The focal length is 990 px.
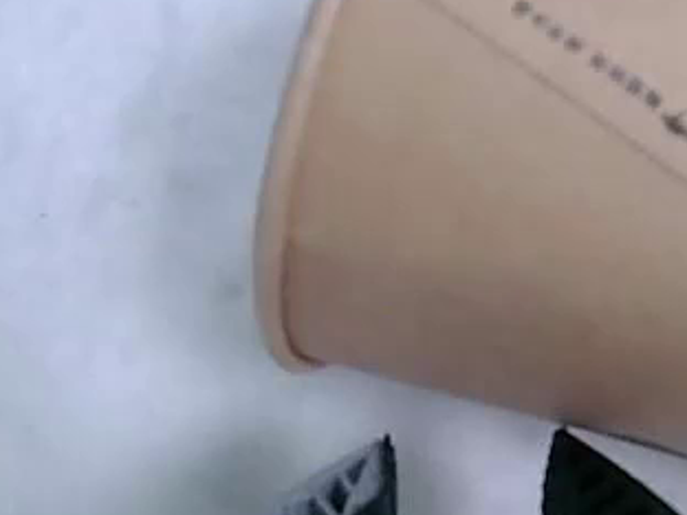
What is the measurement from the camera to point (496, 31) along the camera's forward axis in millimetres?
108

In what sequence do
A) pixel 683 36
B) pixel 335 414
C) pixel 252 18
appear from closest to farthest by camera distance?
pixel 683 36 < pixel 335 414 < pixel 252 18

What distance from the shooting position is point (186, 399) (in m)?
0.181

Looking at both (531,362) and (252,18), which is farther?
(252,18)

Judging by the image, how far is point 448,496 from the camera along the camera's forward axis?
0.532 feet

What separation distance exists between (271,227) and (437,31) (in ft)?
0.099

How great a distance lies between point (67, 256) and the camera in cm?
19.7

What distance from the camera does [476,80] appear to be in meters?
0.108

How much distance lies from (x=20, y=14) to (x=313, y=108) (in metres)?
0.130

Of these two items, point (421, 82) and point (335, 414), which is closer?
point (421, 82)

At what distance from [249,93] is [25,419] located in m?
0.074

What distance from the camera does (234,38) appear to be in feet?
0.670

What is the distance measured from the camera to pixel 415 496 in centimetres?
16.4

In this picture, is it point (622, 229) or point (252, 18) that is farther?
point (252, 18)

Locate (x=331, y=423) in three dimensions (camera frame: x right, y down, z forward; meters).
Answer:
(-0.002, 0.029, 0.172)

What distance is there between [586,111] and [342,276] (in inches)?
1.42

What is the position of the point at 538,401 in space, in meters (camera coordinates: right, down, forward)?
(0.025, 0.019, 0.128)

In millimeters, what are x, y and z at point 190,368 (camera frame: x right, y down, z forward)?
(-27, 20, 183)

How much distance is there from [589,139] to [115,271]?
0.370 feet

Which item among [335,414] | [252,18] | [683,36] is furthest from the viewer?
[252,18]

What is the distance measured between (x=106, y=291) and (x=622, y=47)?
0.386 ft

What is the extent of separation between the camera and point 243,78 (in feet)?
0.658

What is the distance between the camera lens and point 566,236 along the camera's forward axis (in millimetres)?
109
